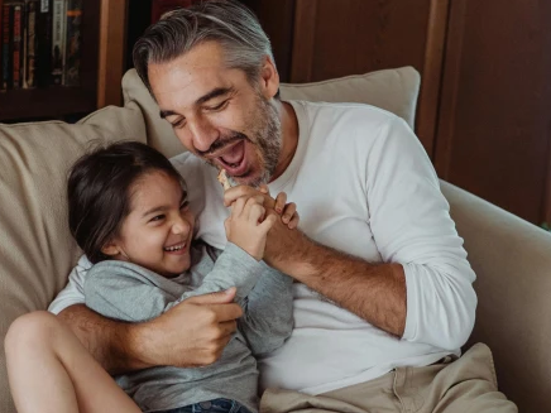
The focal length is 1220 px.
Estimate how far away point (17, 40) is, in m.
2.60
